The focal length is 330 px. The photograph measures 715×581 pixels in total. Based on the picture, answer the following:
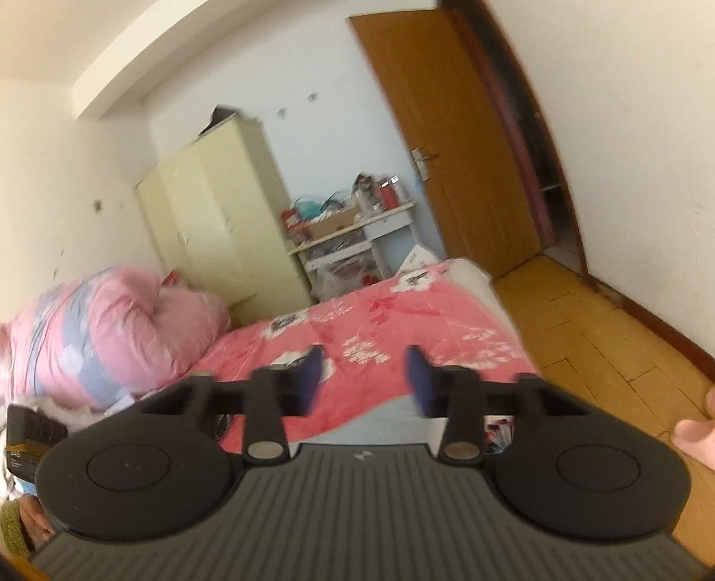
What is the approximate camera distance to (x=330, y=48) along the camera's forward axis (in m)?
2.216

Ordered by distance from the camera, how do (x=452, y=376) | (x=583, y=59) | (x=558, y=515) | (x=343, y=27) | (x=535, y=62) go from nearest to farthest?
(x=558, y=515) → (x=452, y=376) → (x=583, y=59) → (x=535, y=62) → (x=343, y=27)

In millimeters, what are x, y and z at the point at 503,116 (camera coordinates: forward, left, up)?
(2168, -1043, 1270)

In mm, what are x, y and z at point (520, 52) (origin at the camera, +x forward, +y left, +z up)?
(1243, -772, 1157)

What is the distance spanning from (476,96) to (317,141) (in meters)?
1.283

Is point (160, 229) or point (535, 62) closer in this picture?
point (535, 62)

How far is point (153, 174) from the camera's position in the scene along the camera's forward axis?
2.319 metres

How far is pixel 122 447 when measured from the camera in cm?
4.9

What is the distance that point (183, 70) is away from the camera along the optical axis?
2.363m

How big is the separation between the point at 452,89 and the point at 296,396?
2.511 meters

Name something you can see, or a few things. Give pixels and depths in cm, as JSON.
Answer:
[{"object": "wardrobe", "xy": [219, 215], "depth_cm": 237.9}]

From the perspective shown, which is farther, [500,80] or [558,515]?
[500,80]

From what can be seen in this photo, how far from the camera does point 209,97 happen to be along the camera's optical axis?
2441mm

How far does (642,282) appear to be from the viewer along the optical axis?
1065mm

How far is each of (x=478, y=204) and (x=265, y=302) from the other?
1.753m

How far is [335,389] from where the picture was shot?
57.4 cm

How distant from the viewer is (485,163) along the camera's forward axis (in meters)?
2.199

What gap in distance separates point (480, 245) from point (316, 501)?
239.6cm
